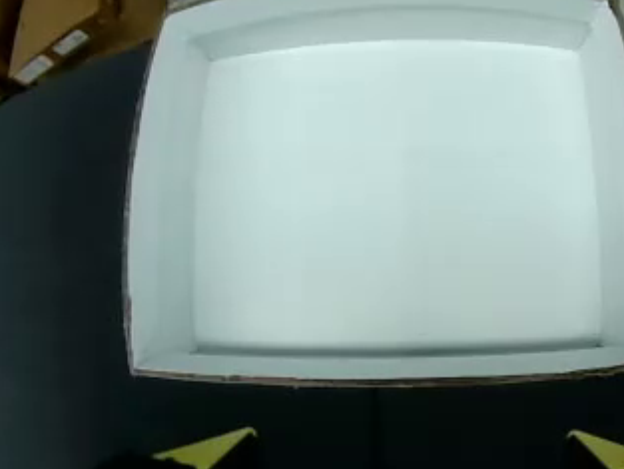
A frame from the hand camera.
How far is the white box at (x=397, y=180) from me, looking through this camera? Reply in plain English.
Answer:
Relative to the camera, the white box at (x=397, y=180) sits at a depth of 0.354 m.
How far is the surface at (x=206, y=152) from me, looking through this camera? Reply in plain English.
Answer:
Relative to the camera, the surface at (x=206, y=152) sits at a depth of 0.402 m.
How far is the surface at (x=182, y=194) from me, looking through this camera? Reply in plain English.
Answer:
Relative to the camera, the surface at (x=182, y=194) sits at a depth of 0.378 m.
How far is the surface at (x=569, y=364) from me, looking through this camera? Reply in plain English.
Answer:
Relative to the camera, the surface at (x=569, y=364) sits at a depth of 0.224 m.
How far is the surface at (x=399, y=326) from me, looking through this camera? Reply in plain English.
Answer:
Relative to the camera, the surface at (x=399, y=326) sits at a depth of 0.339 m.
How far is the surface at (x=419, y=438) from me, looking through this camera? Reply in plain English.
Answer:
Relative to the camera, the surface at (x=419, y=438) sits at a depth of 0.324 m.
